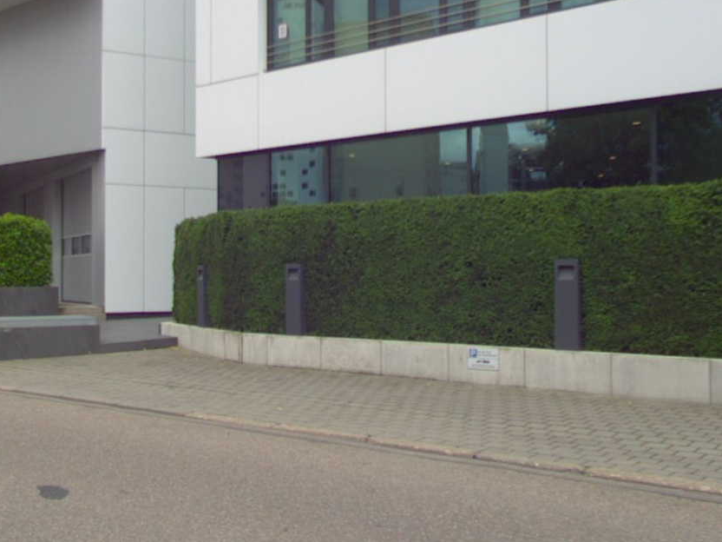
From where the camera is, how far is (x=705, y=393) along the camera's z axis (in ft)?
29.9

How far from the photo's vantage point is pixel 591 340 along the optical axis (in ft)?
32.5

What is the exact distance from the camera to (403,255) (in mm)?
11317

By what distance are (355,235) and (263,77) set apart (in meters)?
4.93

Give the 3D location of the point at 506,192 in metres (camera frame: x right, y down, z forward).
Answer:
(1.73, -0.92, 10.65)

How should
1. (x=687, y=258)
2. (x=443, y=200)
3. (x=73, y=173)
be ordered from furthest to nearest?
(x=73, y=173), (x=443, y=200), (x=687, y=258)

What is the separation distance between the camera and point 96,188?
836 inches

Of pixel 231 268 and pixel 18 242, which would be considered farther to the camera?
pixel 18 242

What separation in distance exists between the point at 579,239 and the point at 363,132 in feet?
16.8

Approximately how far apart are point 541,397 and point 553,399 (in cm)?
13

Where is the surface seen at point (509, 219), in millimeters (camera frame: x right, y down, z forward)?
(1741, -603, 10515)

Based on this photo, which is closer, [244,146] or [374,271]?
[374,271]

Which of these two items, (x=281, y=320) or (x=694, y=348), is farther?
(x=281, y=320)

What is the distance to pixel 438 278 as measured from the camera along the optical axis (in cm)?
1103

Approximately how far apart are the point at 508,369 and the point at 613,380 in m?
1.22

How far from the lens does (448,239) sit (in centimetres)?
1093

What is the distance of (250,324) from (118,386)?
2727 millimetres

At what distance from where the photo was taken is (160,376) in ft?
37.9

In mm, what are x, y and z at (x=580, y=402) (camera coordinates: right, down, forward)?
(2231, 1304, 9201)

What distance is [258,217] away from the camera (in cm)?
1283

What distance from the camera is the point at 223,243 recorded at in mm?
13414

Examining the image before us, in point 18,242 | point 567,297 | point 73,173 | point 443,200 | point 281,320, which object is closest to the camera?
point 567,297

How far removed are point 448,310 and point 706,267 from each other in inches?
119
